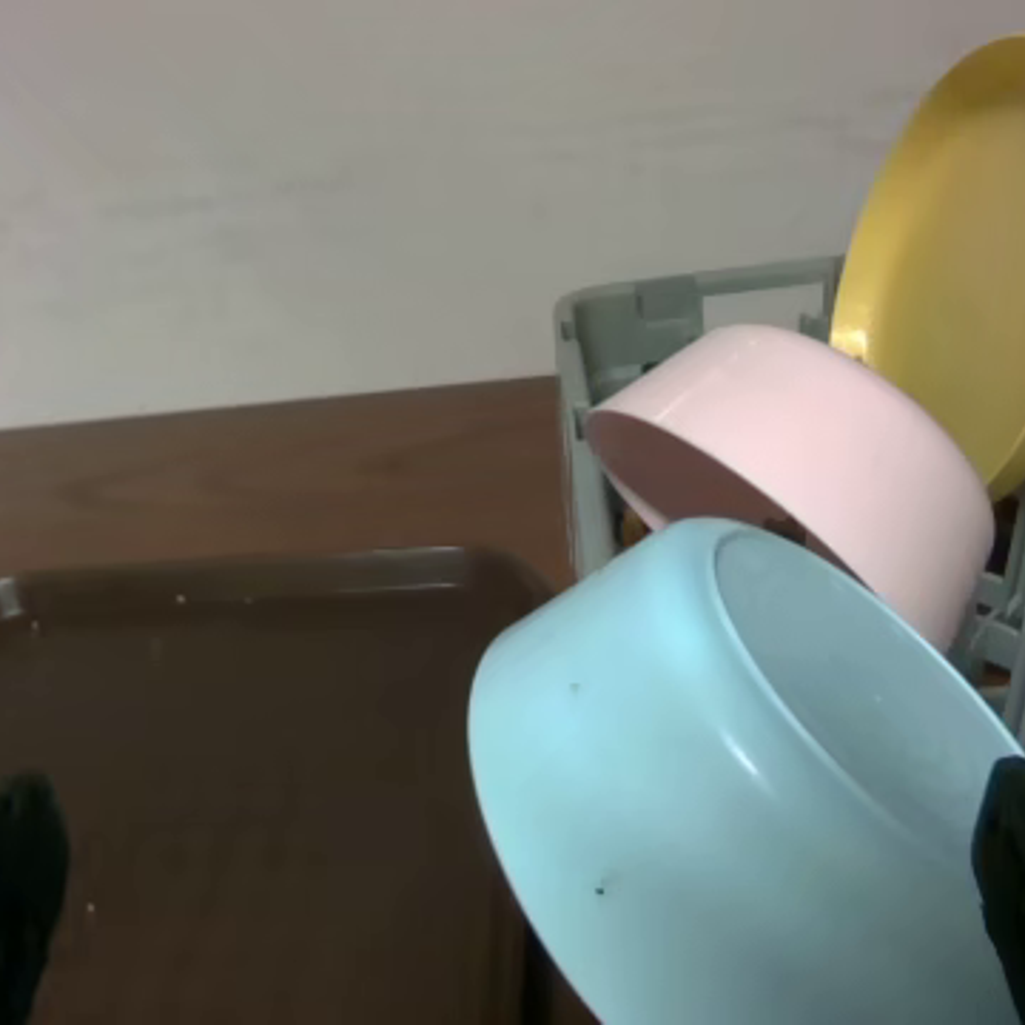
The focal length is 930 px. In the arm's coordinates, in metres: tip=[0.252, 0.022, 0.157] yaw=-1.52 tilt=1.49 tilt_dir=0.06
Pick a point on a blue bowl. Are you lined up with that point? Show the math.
Blue bowl: pixel (741, 770)
Spot straight below the gripper: below the picture
Error right in the picture ≈ 0.029 m
Error up in the picture ≈ 0.027 m
Picture right, in the arm's axes = (cos(yaw), sin(yaw)) = (cos(-1.52), sin(-1.52)) = (0.051, -0.999)
Picture up, in the arm's axes = (-sin(yaw), cos(yaw)) = (0.999, 0.051)
Move = error right · picture right + error up · picture up = 0.029 · (0.051, -0.999) + 0.027 · (0.999, 0.051) = (0.028, -0.028) m
New position = tip + move = (0.252, 0.022) + (0.028, -0.028) = (0.280, -0.006) m
Length of the move = √(0.028² + (-0.028)²) = 0.040 m
Lined up (within 0.02 m)? 0.040 ≥ 0.02, so no
